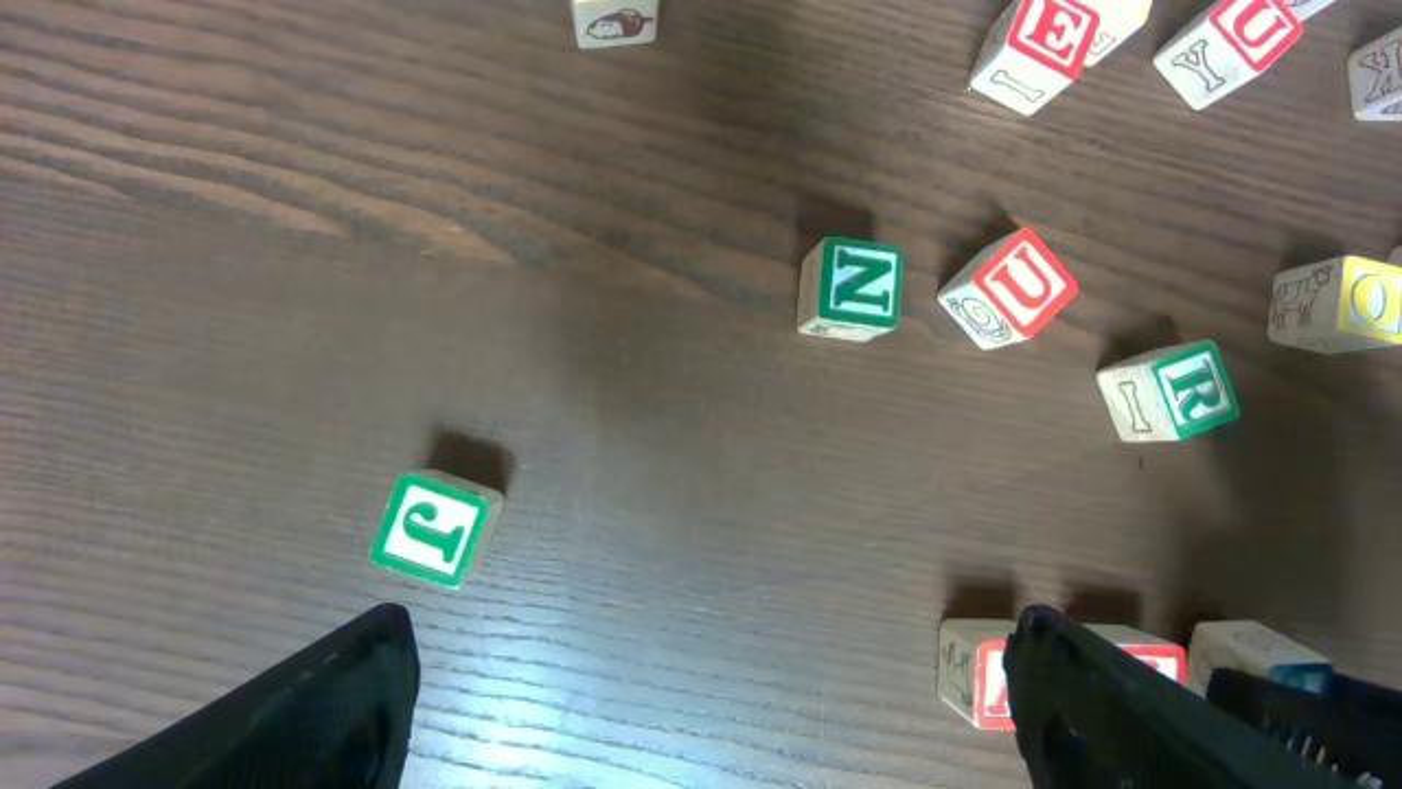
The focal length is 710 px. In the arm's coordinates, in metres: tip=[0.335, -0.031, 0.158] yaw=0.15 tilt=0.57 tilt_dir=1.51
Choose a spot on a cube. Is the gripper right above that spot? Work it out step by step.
Cube: at (855, 270)
Going straight down, the gripper lands at: (642, 532)
Error right in the picture ~ 0.069 m
Error up in the picture ~ 0.091 m
Picture right, in the arm's axes = (cos(yaw), sin(yaw)) = (cos(0.15), sin(0.15)) = (0.989, 0.149)
Picture up, in the arm's axes = (-sin(yaw), cos(yaw)) = (-0.149, 0.989)
Move = error right * picture right + error up * picture up = 0.069 * (0.989, 0.149) + 0.091 * (-0.149, 0.989) = (0.055, 0.100) m
Goal = tip + move = (0.335, -0.031) + (0.055, 0.100) = (0.390, 0.069) m
Distance to move = sqrt(0.055**2 + 0.100**2) = 0.114 m
Lined up (within 0.02 m)? 0.114 >= 0.02, so no
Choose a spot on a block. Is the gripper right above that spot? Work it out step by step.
Block: at (441, 513)
Going straight down, the gripper lands at: (642, 532)
Error right in the picture ~ -0.064 m
Error up in the picture ~ 0.009 m
Picture right, in the arm's axes = (cos(yaw), sin(yaw)) = (cos(0.15), sin(0.15)) = (0.989, 0.149)
Picture up, in the arm's axes = (-sin(yaw), cos(yaw)) = (-0.149, 0.989)
Move = error right * picture right + error up * picture up = -0.064 * (0.989, 0.149) + 0.009 * (-0.149, 0.989) = (-0.065, -0.001) m
Goal = tip + move = (0.335, -0.031) + (-0.065, -0.001) = (0.270, -0.032) m
Distance to move = sqrt((-0.065)**2 + (-0.001)**2) = 0.065 m
Lined up (within 0.02 m)? 0.065 >= 0.02, so no
